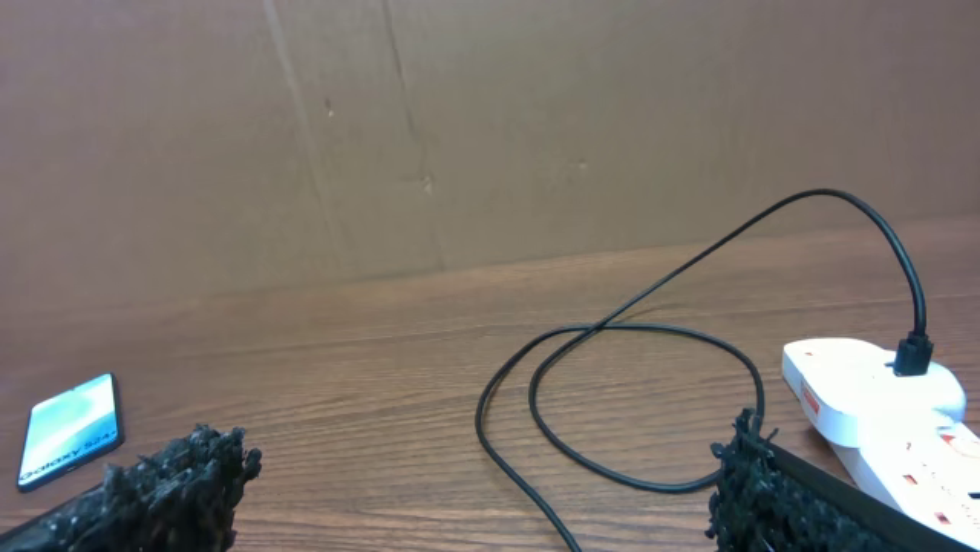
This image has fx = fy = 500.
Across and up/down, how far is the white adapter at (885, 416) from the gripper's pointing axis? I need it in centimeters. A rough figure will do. Right: 21 cm, down: 11 cm.
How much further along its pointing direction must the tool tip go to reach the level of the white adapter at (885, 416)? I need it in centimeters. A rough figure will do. 14 cm.
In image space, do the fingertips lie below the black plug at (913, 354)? Yes.
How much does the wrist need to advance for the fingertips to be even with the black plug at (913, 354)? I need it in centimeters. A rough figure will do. 15 cm.
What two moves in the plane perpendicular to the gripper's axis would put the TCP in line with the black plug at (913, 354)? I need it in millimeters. Right: 227 mm, down: 77 mm.
